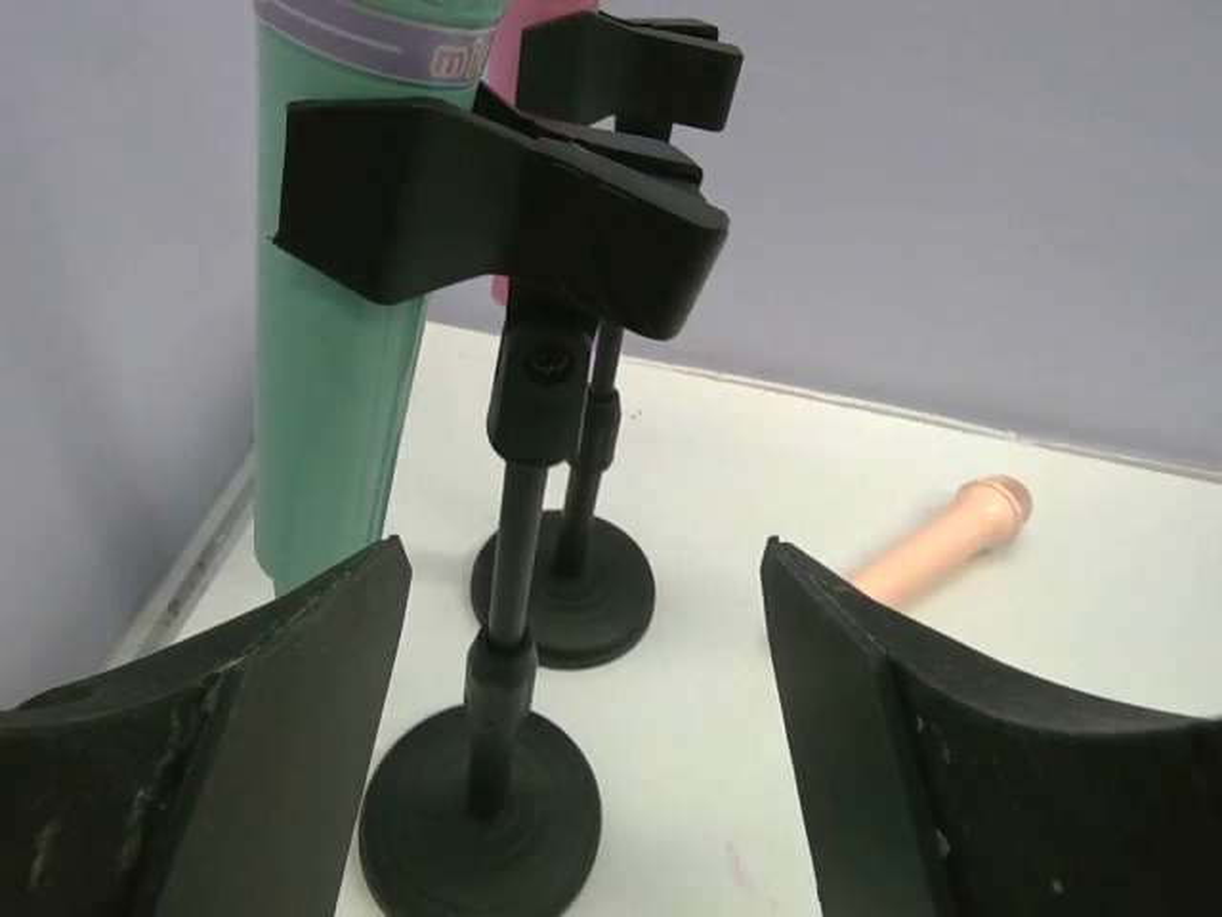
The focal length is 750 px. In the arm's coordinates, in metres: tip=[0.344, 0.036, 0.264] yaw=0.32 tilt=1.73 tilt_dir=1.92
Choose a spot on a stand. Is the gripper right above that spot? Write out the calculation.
Stand: pixel (482, 822)
Spot straight below the gripper: below the image
Gap right in the image: about -0.015 m
Gap up in the image: about 0.048 m
Image right, in the arm's axes = (cos(yaw), sin(yaw)) = (cos(0.32), sin(0.32)) = (0.949, 0.315)
Image up, in the arm's axes = (-sin(yaw), cos(yaw)) = (-0.315, 0.949)
Move = gap right * image right + gap up * image up = -0.015 * (0.949, 0.315) + 0.048 * (-0.315, 0.949) = (-0.029, 0.041) m
New position = tip + move = (0.344, 0.036) + (-0.029, 0.041) = (0.315, 0.077) m
Distance to move = sqrt((-0.029)^2 + 0.041^2) = 0.050 m
Lined up (within 0.02 m)? 0.050 >= 0.02, so no
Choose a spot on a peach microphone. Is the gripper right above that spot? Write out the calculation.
Peach microphone: pixel (986, 514)
Spot straight below the gripper: below the image
Gap right in the image: about 0.297 m
Gap up in the image: about 0.263 m
Image right, in the arm's axes = (cos(yaw), sin(yaw)) = (cos(0.32), sin(0.32)) = (0.949, 0.315)
Image up, in the arm's axes = (-sin(yaw), cos(yaw)) = (-0.315, 0.949)
Move = gap right * image right + gap up * image up = 0.297 * (0.949, 0.315) + 0.263 * (-0.315, 0.949) = (0.199, 0.343) m
New position = tip + move = (0.344, 0.036) + (0.199, 0.343) = (0.543, 0.379) m
Distance to move = sqrt(0.199^2 + 0.343^2) = 0.397 m
Lined up (within 0.02 m)? 0.397 >= 0.02, so no
